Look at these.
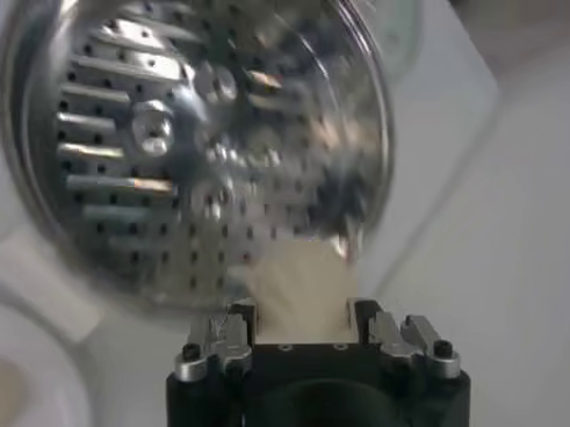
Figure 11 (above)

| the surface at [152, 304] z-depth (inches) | 10.5 |
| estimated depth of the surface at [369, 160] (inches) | 14.0 |
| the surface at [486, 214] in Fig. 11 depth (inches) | 22.9 |
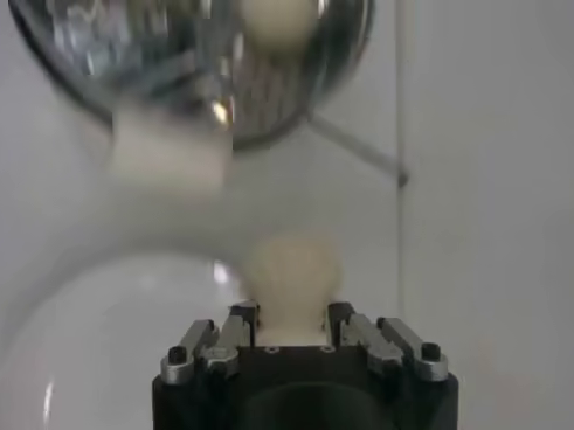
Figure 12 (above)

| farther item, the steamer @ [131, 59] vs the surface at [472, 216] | surface at [472, 216] |
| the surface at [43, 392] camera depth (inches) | 15.0 |
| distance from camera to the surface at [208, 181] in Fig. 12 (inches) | 11.5 |
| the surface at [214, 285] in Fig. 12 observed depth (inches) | 18.1 |
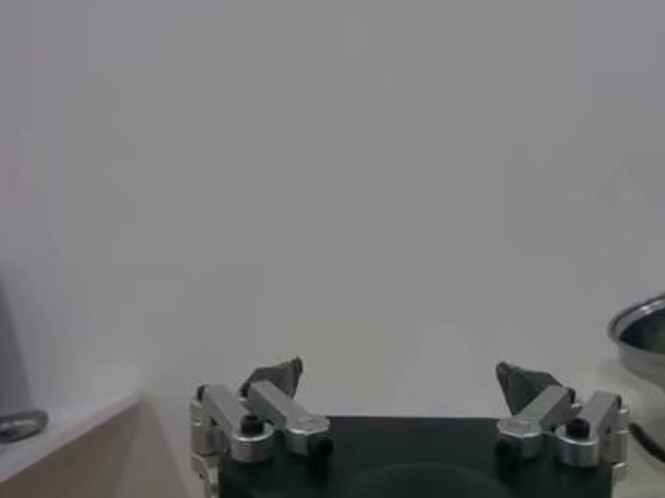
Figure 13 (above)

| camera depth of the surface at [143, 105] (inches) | 30.9 |
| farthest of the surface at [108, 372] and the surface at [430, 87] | surface at [108, 372] |
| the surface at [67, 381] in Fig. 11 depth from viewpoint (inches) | 15.7 |
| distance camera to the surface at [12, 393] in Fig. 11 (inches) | 15.1 |
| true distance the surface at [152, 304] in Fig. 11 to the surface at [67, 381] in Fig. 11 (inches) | 8.7 |
